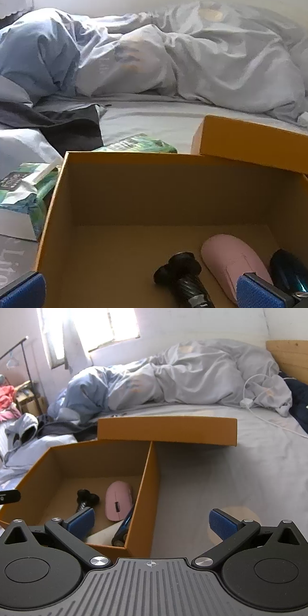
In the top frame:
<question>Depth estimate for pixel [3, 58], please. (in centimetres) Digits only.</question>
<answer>75.2</answer>
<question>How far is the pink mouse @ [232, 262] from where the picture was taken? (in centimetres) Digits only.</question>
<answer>31.7</answer>
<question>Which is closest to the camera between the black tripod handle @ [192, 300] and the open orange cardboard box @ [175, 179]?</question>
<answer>black tripod handle</answer>
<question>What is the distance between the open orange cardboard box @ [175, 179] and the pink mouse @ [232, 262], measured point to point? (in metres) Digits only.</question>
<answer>0.118</answer>
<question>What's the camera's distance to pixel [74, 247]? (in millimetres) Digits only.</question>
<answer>345</answer>
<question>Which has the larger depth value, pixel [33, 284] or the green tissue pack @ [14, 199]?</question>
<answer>green tissue pack @ [14, 199]</answer>
